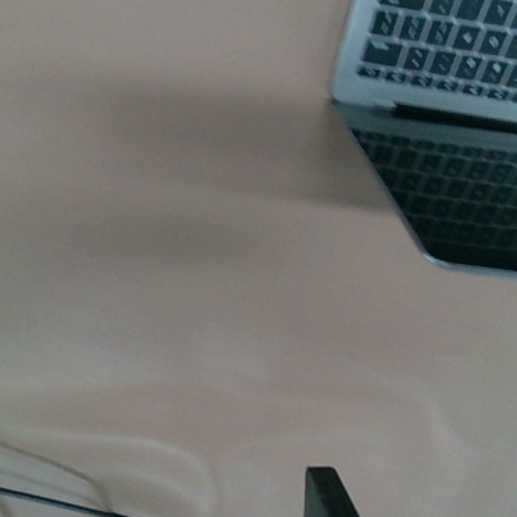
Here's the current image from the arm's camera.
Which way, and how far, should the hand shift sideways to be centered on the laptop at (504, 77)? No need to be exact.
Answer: right 0.23 metres
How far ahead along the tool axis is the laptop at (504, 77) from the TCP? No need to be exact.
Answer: 0.26 metres
